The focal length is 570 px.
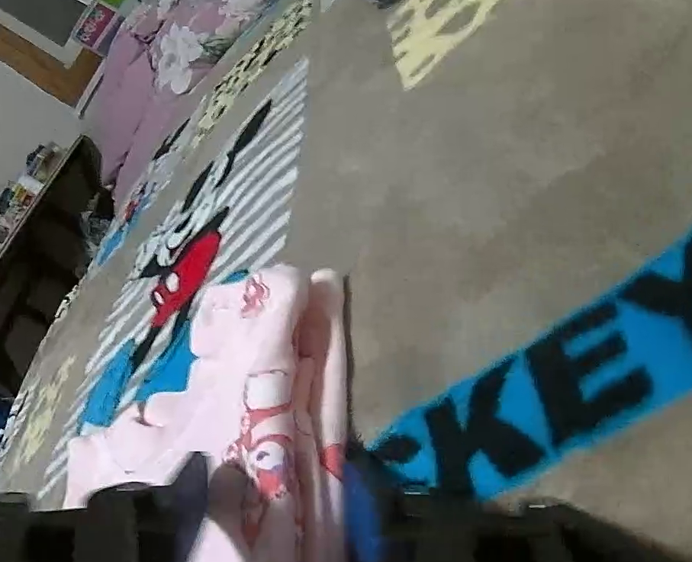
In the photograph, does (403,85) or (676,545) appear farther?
(403,85)

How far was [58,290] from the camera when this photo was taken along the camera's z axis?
6.737 ft

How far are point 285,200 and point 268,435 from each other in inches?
7.02

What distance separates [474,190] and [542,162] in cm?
2.6

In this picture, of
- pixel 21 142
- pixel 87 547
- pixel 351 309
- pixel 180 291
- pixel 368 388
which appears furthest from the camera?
pixel 21 142

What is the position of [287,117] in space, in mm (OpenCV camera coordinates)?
(-39, -116, 388)

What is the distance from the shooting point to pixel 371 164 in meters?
0.23

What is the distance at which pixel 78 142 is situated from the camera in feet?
5.75

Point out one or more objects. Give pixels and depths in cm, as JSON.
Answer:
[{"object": "low dark shelf", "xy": [24, 275], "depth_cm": 193.1}]

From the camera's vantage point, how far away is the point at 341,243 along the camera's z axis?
0.705 ft

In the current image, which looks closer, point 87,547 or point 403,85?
point 87,547

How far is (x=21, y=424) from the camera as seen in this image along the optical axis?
635 mm

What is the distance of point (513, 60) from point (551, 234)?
0.300 feet

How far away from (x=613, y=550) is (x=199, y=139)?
0.73 m

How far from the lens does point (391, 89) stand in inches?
10.55

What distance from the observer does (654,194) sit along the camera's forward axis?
0.11 meters

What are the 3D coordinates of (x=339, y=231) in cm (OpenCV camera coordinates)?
(-0.2, -1.9, 22.0)

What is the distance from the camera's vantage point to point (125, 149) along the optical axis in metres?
1.48
